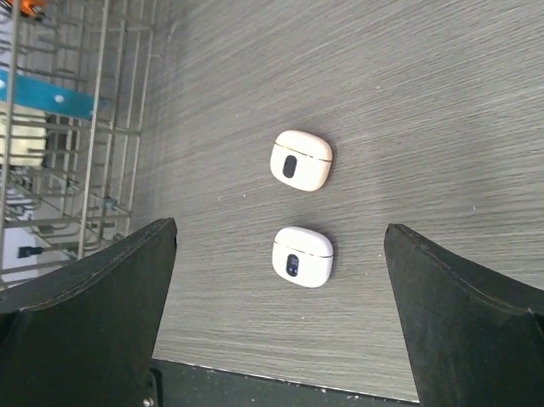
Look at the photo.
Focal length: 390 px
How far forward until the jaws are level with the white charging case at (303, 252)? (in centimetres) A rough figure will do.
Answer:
8 centimetres
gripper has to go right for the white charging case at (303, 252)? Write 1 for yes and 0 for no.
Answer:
1
